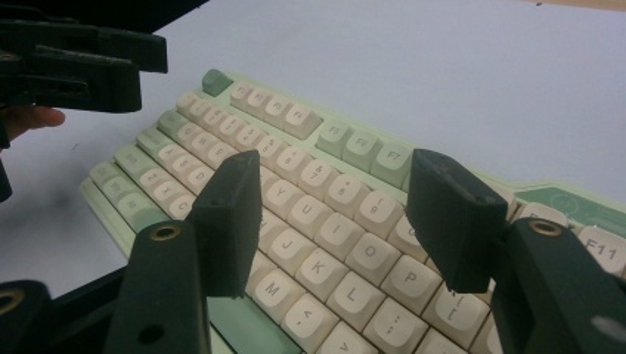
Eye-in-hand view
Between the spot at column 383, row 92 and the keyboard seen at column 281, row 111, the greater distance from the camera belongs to the spot at column 383, row 92.
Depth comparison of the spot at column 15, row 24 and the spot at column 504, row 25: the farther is the spot at column 504, row 25.
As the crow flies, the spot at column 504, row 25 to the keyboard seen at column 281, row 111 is 22.1 cm.
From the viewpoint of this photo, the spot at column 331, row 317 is 12.5 cm away.
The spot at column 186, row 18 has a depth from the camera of 44.1 cm.
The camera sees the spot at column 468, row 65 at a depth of 25.2 cm.
